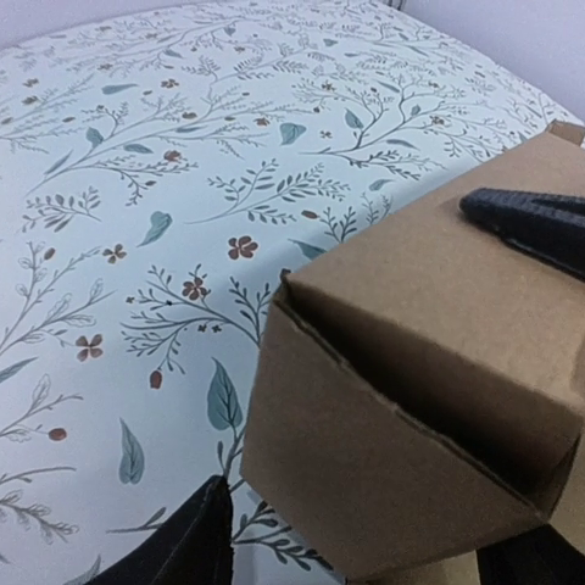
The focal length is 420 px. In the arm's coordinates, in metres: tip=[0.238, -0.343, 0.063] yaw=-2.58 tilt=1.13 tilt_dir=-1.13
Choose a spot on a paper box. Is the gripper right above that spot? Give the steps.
Paper box: pixel (456, 317)
Going straight down, the gripper lands at: (356, 501)
Offset right in the picture ≈ -0.002 m
Offset up in the picture ≈ 0.014 m
Picture right, in the arm's axes = (cos(yaw), sin(yaw)) = (cos(-2.58), sin(-2.58)) = (-0.846, -0.533)
Picture up, in the arm's axes = (-sin(yaw), cos(yaw)) = (0.533, -0.846)
Move = offset right × picture right + offset up × picture up = -0.002 × (-0.846, -0.533) + 0.014 × (0.533, -0.846) = (0.009, -0.011) m
Goal = tip + move = (0.238, -0.343) + (0.009, -0.011) = (0.247, -0.354) m
Distance to move = √(0.009² + (-0.011)²) = 0.014 m
Lined up (within 0.02 m)? 0.014 < 0.02, so yes
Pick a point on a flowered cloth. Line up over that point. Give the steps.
Flowered cloth: pixel (115, 183)
Going straight down, the gripper lands at: (356, 501)
Offset right in the picture ≈ -0.135 m
Offset up in the picture ≈ 0.169 m
Picture right, in the arm's axes = (cos(yaw), sin(yaw)) = (cos(-2.58), sin(-2.58)) = (-0.846, -0.533)
Picture up, in the arm's axes = (-sin(yaw), cos(yaw)) = (0.533, -0.846)
Move = offset right × picture right + offset up × picture up = -0.135 × (-0.846, -0.533) + 0.169 × (0.533, -0.846) = (0.204, -0.071) m
Goal = tip + move = (0.238, -0.343) + (0.204, -0.071) = (0.442, -0.414) m
Distance to move = √(0.204² + (-0.071)²) = 0.216 m
Lined up before moving (within 0.02 m)? 0.216 ≥ 0.02, so no
